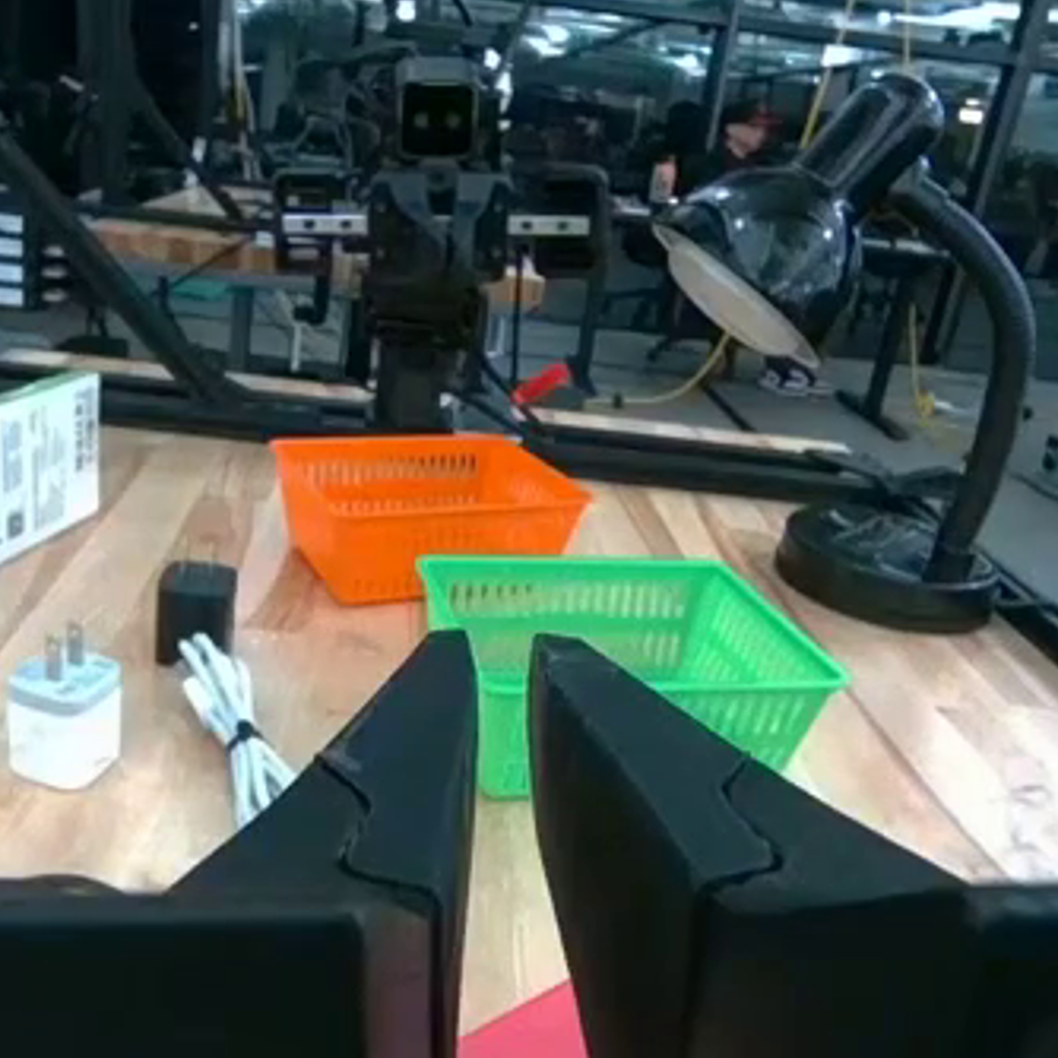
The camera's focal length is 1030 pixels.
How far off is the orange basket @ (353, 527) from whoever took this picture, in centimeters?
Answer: Roughly 51.7 centimeters from the viewpoint.
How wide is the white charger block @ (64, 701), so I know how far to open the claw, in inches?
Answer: Something like 1.5 inches.
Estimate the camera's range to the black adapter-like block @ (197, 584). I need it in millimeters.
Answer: The camera is 455 millimeters from the black adapter-like block @ (197, 584).
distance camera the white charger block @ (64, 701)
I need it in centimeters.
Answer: 36.1 centimeters, roughly.
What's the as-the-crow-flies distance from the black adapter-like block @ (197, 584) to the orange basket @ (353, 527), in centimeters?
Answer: Estimated: 9.3 centimeters.
